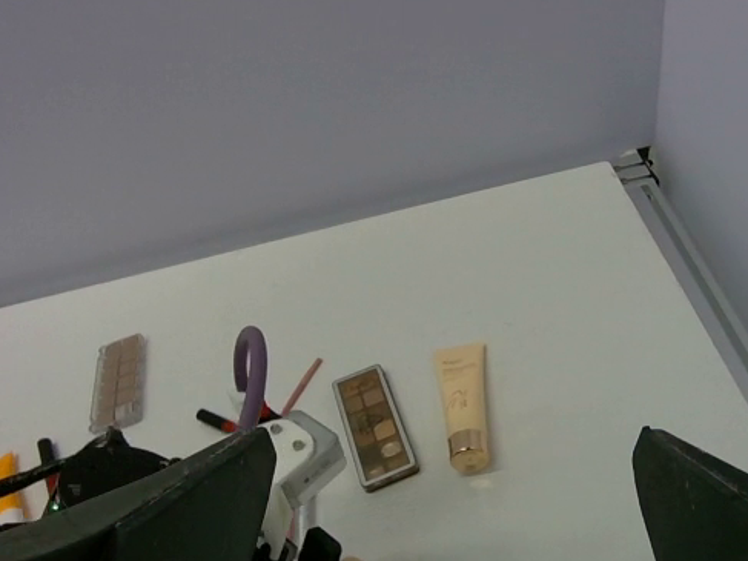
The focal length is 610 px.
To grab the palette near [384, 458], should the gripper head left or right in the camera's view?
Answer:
Left.
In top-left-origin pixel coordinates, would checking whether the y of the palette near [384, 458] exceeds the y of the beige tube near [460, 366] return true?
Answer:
Yes.
